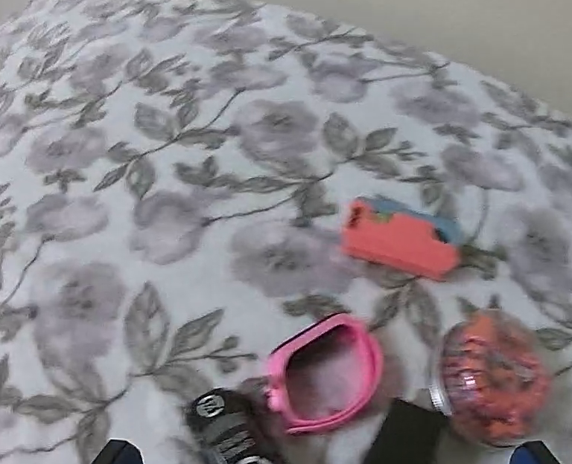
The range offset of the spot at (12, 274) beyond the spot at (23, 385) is 4cm.
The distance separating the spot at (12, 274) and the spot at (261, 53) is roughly 29cm.
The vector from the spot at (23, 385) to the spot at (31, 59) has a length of 39cm.
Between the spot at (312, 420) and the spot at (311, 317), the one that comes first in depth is the spot at (312, 420).
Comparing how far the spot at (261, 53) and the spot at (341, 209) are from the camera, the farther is the spot at (261, 53).
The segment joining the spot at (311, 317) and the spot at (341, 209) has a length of 8cm.
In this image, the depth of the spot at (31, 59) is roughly 44cm.
